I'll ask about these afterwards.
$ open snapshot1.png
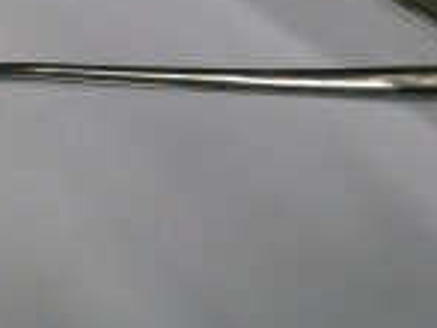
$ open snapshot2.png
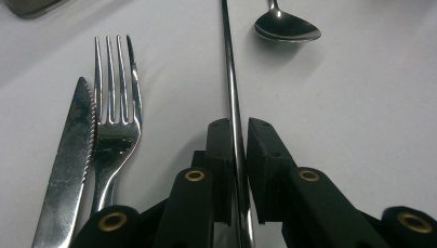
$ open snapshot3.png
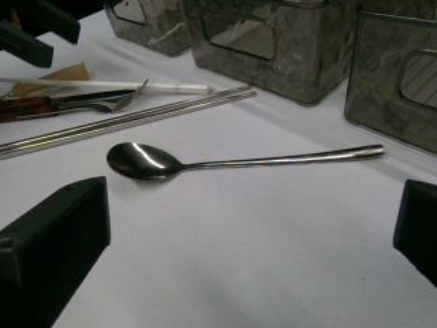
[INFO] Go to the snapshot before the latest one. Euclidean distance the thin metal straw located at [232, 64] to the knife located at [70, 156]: 9.5 cm
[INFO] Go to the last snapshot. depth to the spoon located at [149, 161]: 20.6 cm
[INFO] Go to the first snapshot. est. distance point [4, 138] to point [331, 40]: 9.6 cm
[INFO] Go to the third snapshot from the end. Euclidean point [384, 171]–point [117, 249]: 6.9 cm
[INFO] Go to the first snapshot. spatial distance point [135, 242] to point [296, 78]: 6.5 cm
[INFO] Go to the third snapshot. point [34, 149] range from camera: 26.0 cm
